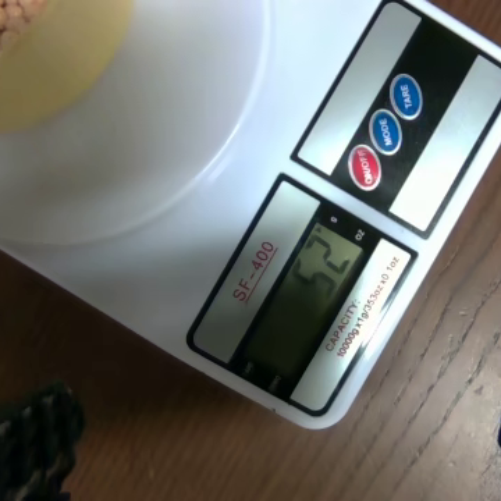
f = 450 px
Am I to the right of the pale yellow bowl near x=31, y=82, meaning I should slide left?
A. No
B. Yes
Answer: B
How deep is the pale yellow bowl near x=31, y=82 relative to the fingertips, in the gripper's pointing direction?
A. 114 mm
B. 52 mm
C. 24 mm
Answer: B
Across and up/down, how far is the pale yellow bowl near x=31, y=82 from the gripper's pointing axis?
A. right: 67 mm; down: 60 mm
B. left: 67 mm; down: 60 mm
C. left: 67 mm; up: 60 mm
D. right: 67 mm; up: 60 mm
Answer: C
